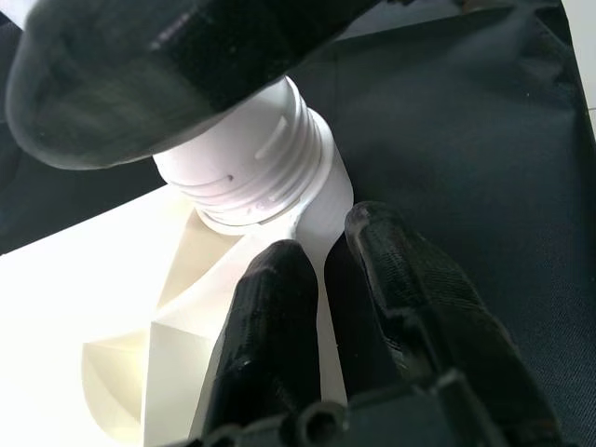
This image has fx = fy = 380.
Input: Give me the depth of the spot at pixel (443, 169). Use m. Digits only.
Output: 0.153
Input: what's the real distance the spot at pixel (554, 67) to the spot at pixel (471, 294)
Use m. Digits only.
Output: 0.150
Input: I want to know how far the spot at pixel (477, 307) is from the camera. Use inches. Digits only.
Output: 2.4
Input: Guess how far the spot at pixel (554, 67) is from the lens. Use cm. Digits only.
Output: 16.2
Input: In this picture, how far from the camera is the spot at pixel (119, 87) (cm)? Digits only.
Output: 6.7
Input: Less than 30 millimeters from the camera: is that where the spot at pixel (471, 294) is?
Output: nope
